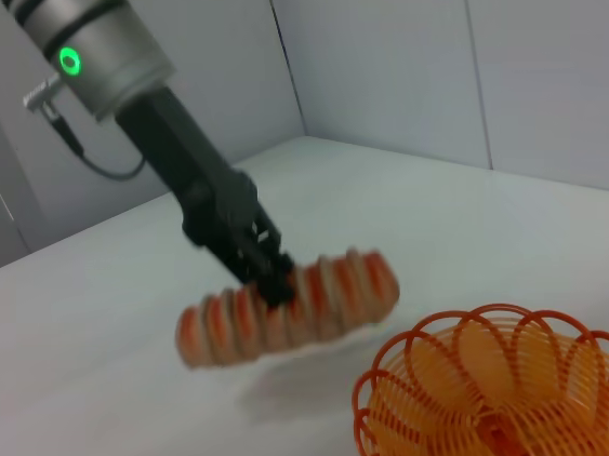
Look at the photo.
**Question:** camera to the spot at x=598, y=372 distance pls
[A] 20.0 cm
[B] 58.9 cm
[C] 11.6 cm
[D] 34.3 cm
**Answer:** [D] 34.3 cm

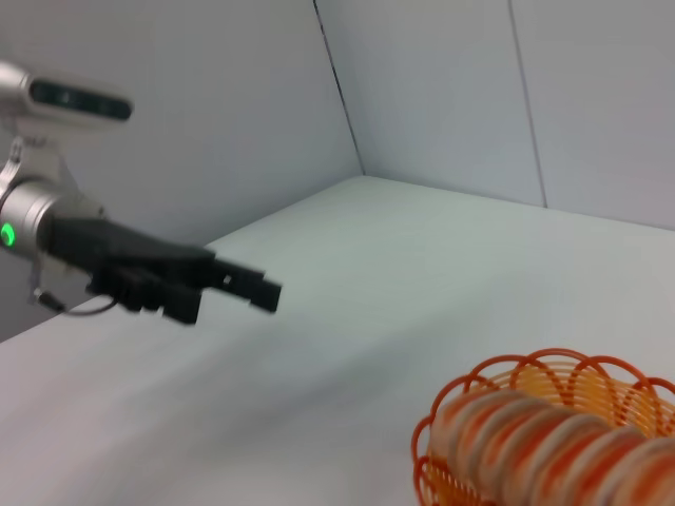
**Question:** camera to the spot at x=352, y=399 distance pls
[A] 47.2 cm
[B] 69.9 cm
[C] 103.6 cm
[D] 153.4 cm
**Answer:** [A] 47.2 cm

